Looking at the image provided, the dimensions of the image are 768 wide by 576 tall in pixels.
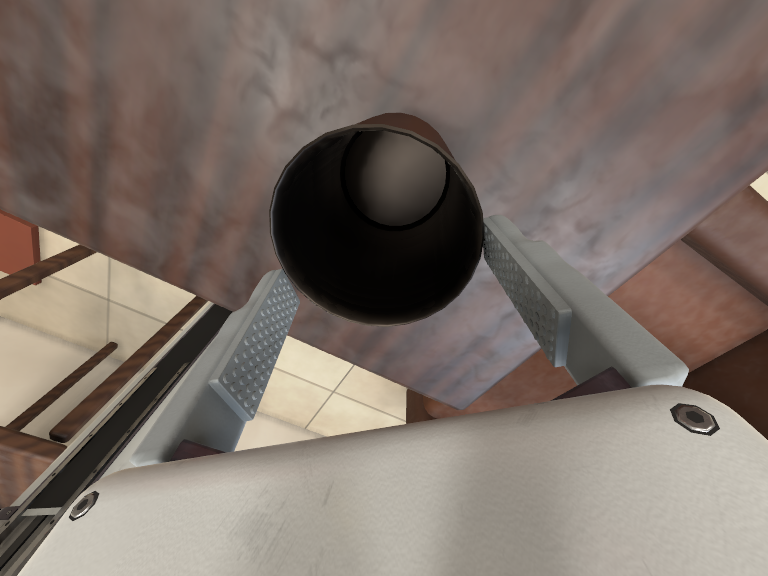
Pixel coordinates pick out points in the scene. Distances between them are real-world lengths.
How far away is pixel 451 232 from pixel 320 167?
0.300 ft

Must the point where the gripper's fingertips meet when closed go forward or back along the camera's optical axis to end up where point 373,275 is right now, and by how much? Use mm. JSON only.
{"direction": "forward", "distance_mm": 53}

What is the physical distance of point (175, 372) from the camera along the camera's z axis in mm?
578

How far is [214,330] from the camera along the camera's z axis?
680 millimetres

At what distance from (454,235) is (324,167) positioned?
0.094 m

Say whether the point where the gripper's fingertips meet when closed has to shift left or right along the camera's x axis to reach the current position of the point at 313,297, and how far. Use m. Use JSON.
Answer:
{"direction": "left", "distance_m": 0.037}

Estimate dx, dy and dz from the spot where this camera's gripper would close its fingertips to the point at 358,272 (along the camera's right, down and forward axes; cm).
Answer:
(-1.7, 0.2, 5.0)

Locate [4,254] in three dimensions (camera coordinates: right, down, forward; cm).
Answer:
(-164.1, -14.5, 124.7)

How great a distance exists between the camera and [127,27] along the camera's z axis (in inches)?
8.17

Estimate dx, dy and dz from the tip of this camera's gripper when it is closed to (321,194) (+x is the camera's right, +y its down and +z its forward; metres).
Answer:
(-0.042, -0.051, 0.052)

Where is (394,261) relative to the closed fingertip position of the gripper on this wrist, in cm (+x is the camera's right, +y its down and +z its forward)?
(0.8, -0.7, 7.0)

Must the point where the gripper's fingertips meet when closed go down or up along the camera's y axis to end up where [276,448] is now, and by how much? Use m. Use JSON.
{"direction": "down", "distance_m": 0.041}

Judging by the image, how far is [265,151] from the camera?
24.7cm

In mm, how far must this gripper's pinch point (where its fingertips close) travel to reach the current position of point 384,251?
87

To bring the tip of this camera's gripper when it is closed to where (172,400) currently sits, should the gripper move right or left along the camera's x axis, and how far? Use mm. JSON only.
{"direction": "left", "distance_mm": 61}

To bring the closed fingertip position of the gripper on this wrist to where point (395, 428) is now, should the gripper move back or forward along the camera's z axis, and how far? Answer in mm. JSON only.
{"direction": "back", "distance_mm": 97}

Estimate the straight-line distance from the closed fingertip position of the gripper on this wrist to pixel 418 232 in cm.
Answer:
11.2

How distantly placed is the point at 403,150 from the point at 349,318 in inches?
6.00

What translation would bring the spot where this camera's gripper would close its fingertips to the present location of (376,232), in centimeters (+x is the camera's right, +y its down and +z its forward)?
(-0.6, -3.7, 11.2)

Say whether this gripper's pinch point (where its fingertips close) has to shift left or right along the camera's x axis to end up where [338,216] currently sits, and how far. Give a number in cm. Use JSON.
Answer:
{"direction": "left", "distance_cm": 3.5}
